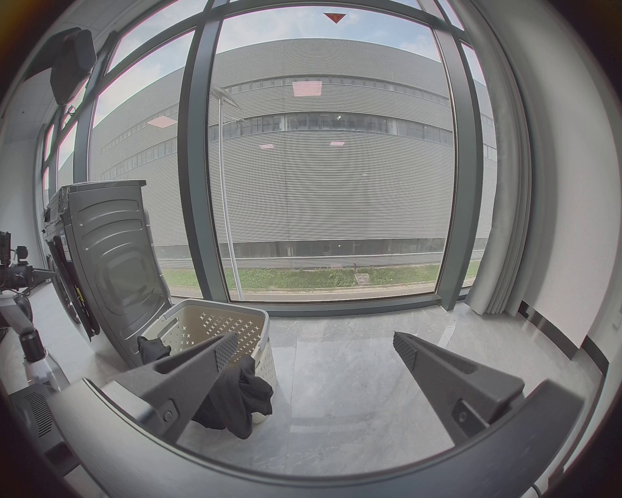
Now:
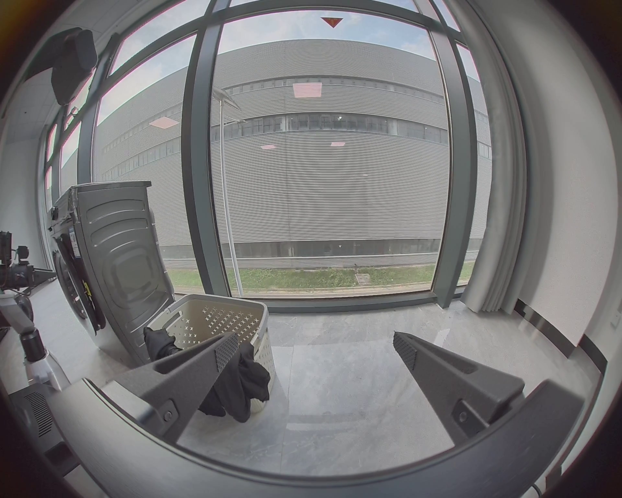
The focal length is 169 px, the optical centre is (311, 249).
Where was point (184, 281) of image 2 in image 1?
[183, 281]
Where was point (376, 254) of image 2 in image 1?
[379, 256]
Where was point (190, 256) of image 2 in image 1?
[188, 257]
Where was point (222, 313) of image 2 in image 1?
[221, 320]
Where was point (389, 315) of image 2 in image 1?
[393, 319]
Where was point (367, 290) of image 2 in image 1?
[366, 290]
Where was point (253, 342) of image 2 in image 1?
[254, 355]
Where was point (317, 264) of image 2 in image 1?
[319, 266]
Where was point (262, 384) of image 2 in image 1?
[264, 399]
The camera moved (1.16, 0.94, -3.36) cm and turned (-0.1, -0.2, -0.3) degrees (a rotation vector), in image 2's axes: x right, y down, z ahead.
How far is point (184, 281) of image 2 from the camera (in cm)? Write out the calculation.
Match in image 1: (183, 281)
Lens distortion: too large to triangulate
Depth by eye ≈ 101.6 cm
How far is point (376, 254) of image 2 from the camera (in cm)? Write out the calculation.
Match in image 1: (379, 256)
Lens distortion: small
Corrected for the turn = (379, 256) rotated by (0.1, 0.2, 0.3) degrees = (380, 256)
Disparity in x = 380 − 376 = 4 px, too small to triangulate
Depth by eye ≈ 96.3 cm
